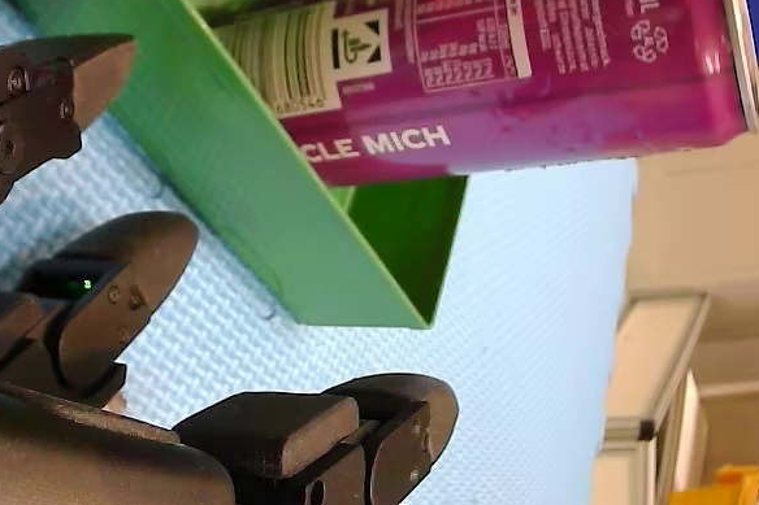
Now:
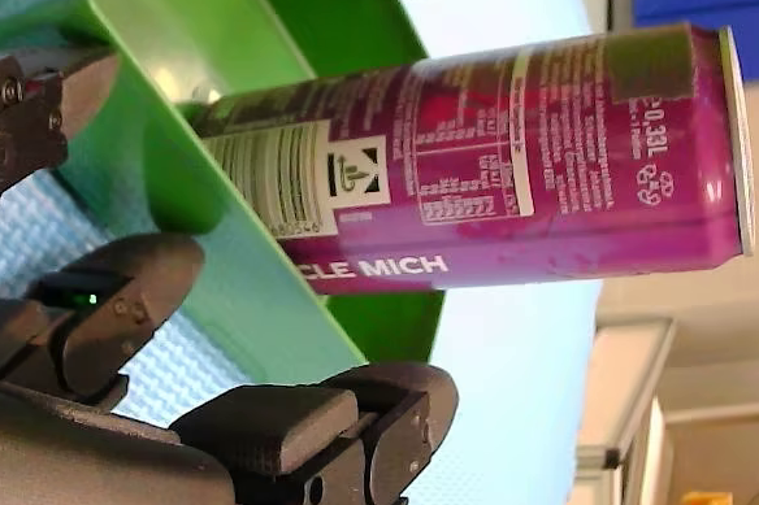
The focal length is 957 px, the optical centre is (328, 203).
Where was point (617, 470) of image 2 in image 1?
[652, 442]
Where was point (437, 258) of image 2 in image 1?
[439, 129]
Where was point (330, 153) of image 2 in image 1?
[335, 28]
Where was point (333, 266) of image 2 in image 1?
[337, 145]
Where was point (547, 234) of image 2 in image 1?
[546, 97]
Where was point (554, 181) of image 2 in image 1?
[550, 40]
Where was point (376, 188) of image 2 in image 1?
[378, 58]
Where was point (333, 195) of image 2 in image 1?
[336, 67]
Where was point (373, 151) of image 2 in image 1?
[376, 23]
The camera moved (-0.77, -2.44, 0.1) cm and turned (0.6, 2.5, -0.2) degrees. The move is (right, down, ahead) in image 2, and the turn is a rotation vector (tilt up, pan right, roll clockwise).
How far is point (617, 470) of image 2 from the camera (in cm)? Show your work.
In image 1: (652, 442)
Lens distortion: too large to triangulate
Estimated depth: about 106.5 cm
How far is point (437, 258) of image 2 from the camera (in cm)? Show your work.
In image 1: (439, 129)
Lens distortion: small
With the camera's turn undone = (439, 129) rotated by (-0.6, -2.5, 0.2) degrees = (397, 140)
Parallax in y = 140 - 258 = -118 px
Pixels from centre = 140 - 203 = -63 px
Depth = (focal length * move down - pixels from centre * move ahead) / parallax = (957 * (-2.44) - (-63) * 0.1) / (-118) = (-2335.08 - (-6.3)) / (-118) = -2328.78 / (-118) = 19.7 cm
